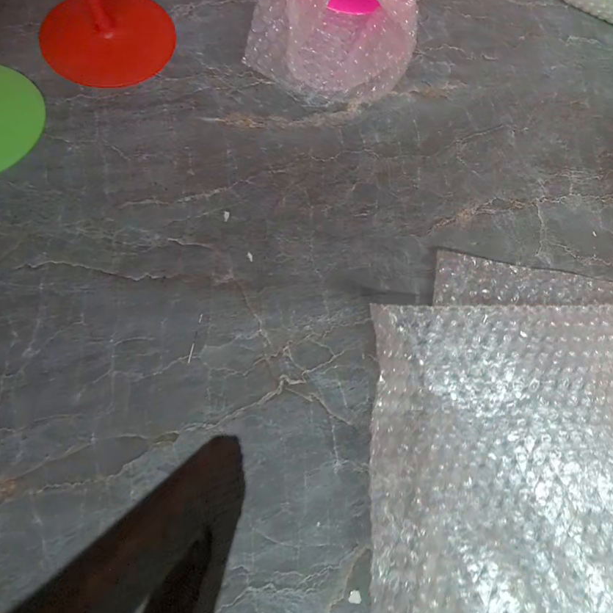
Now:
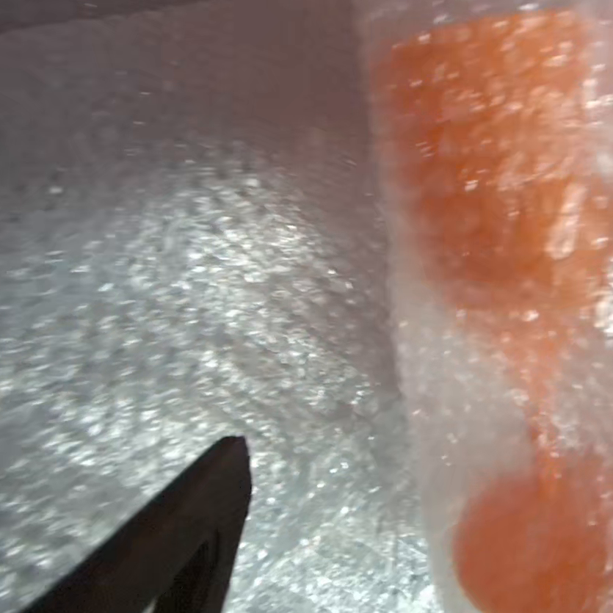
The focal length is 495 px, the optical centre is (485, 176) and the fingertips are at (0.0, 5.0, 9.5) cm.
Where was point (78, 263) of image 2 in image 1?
[490, 450]
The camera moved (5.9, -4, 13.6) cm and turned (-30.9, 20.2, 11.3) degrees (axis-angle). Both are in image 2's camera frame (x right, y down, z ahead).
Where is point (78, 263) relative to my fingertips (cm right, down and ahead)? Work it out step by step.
Match in image 1: (490, 450)
Lens distortion: small
Corrected for the turn = (490, 450) rotated by (30.9, -20.2, -11.3) degrees = (342, 175)
Shift in x = 342 - 78 = 264 px
Pixels from centre = 342 - 485 = -143 px
Depth = (focal length × move right - pixels from centre × move ahead) / shift = (495 × 5.9 - (-143) × 13.6) / 264 = (2920.5 - (-1944.8)) / 264 = 4865.3 / 264 = 18.4 cm
Right of the camera ≈ -15.2 cm
Down from the camera ≈ 3.0 cm
From the fingertips = (right, down, depth) - fingertips = (-15.2, 3.0, 18.4) - (0.0, 5.0, 9.5) = (-15.2, -2.0, 8.9) cm
Between the fingers? no
